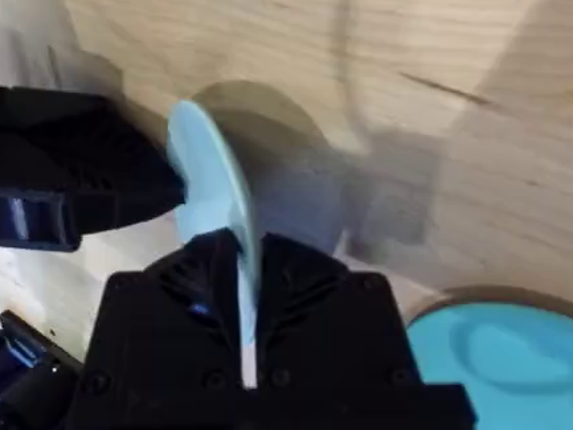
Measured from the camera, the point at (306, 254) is 6.5 in away.
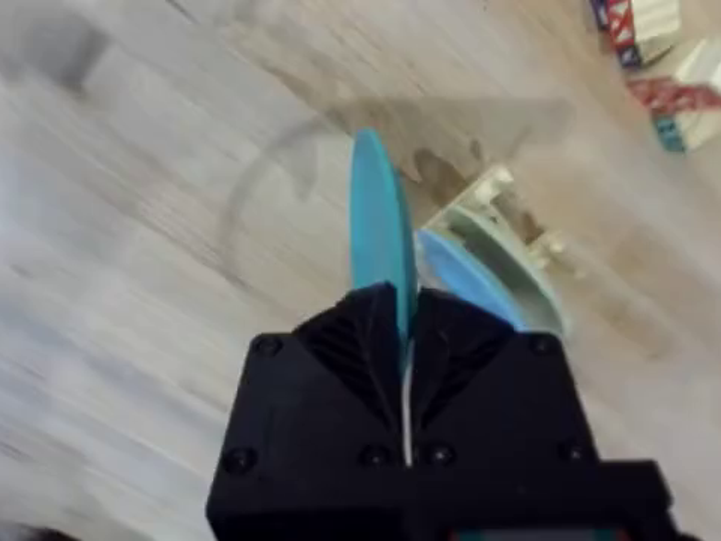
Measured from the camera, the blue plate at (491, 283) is 12.0 in away.
